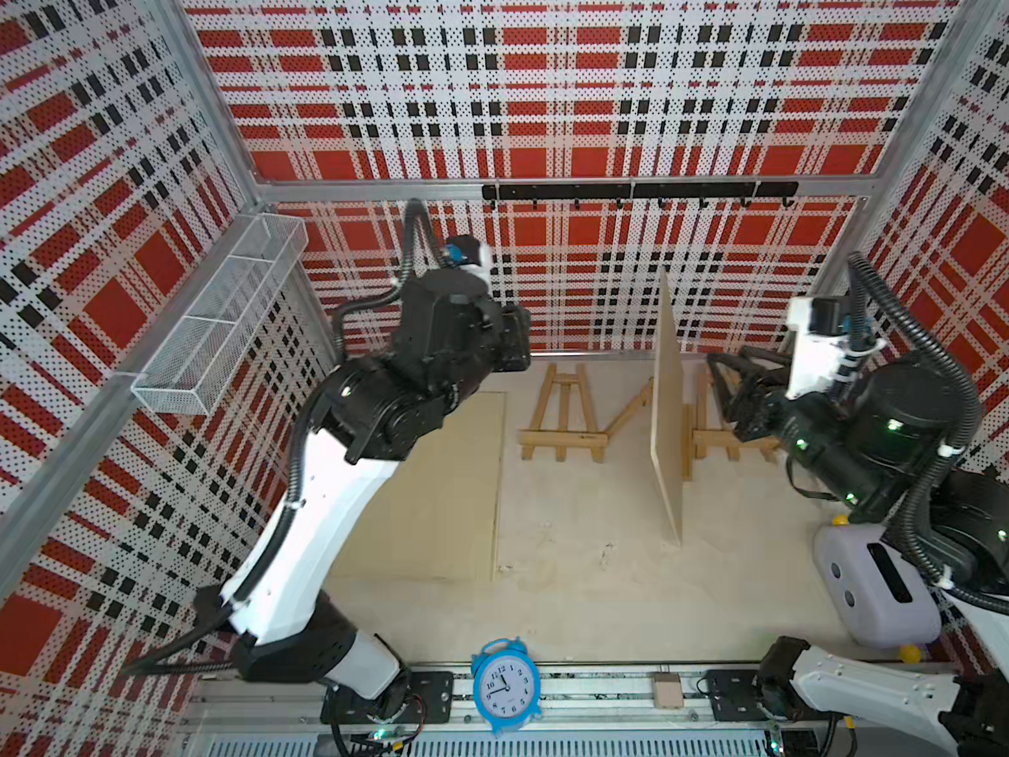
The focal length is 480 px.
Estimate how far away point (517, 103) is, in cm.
81.1
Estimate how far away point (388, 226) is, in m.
0.988
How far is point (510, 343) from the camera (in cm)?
50.6
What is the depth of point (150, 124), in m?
0.689
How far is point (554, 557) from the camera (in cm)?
90.1
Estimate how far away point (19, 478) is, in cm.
51.6
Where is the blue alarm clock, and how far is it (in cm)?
(507, 687), 73.5 cm
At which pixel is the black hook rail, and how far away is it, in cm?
(661, 191), 90.2 cm
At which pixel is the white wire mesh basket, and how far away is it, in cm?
(201, 356), 71.9 cm
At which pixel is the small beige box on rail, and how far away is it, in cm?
(668, 693), 74.9 cm
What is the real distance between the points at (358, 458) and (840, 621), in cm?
87.1
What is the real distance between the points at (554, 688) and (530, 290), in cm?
81.7
